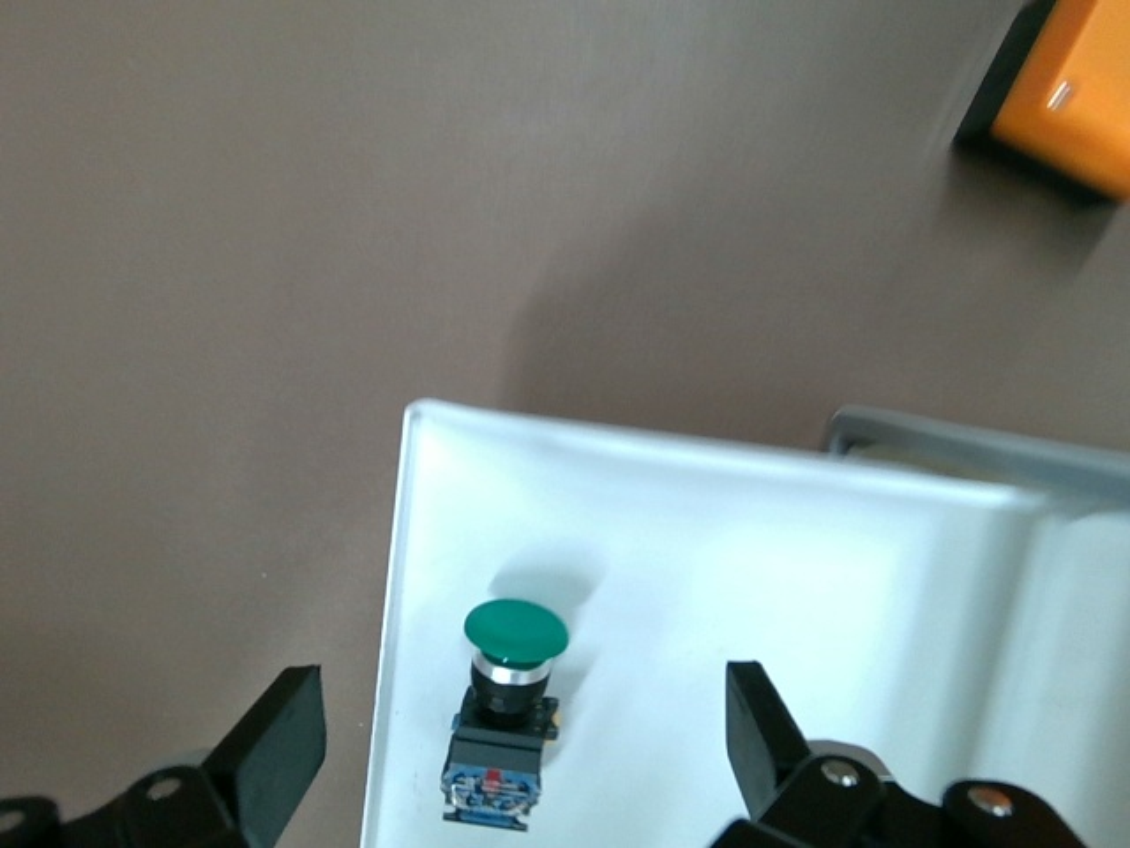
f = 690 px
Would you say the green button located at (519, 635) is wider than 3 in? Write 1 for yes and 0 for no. 0
